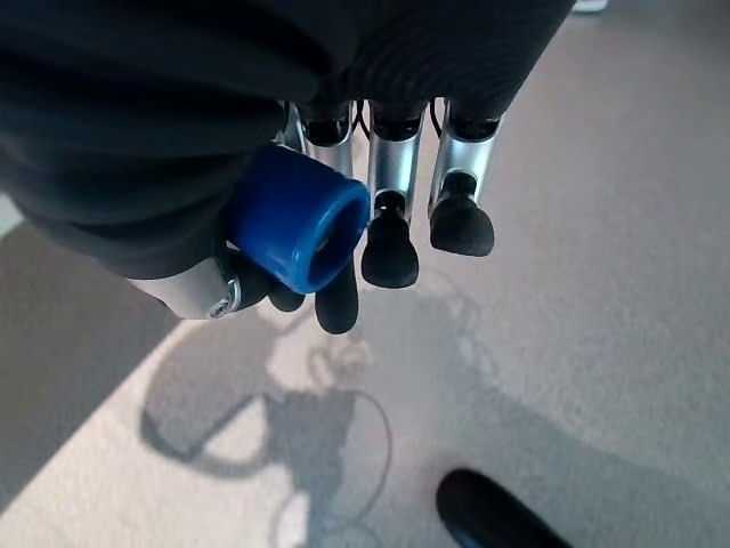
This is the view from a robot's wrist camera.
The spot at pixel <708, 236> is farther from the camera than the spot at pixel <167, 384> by 8.8 cm.
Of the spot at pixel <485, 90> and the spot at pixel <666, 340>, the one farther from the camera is the spot at pixel <666, 340>.
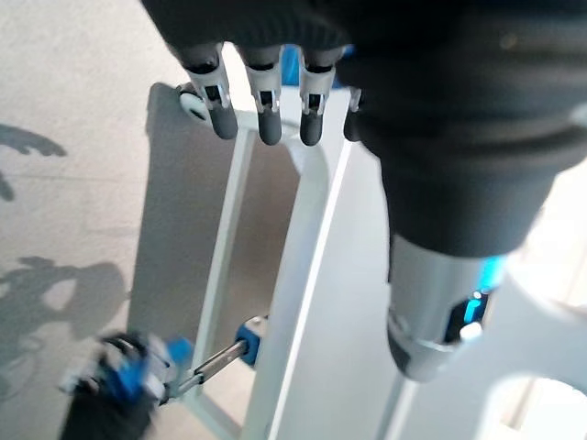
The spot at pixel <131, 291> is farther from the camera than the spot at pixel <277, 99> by 52.7 cm.
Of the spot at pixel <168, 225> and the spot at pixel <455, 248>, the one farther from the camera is the spot at pixel <168, 225>.
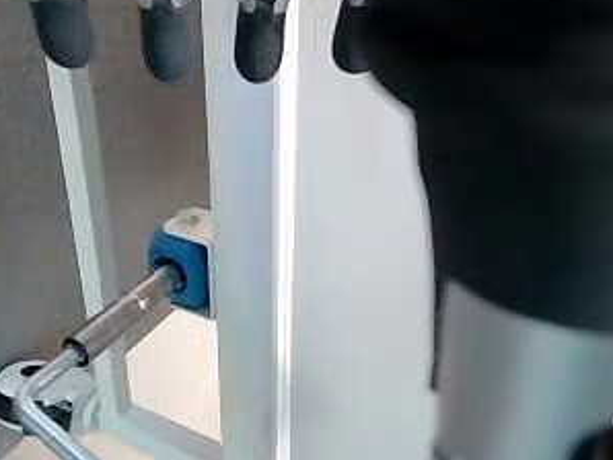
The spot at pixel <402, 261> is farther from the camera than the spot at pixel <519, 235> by 22.8 cm.
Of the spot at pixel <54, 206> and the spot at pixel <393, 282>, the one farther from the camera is the spot at pixel <54, 206>.
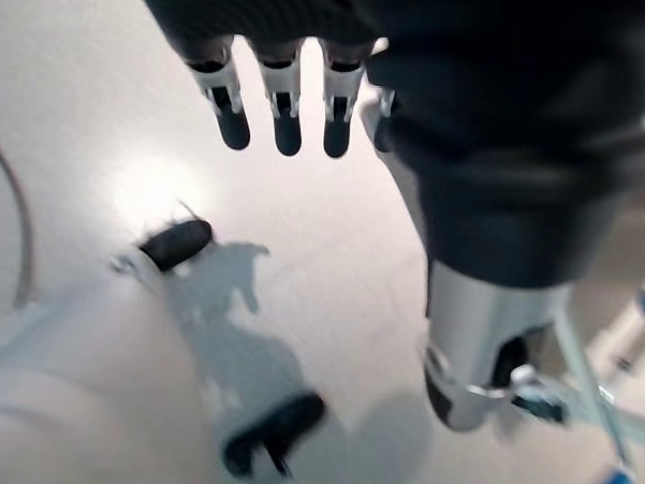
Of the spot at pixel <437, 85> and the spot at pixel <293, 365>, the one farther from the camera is the spot at pixel <293, 365>.
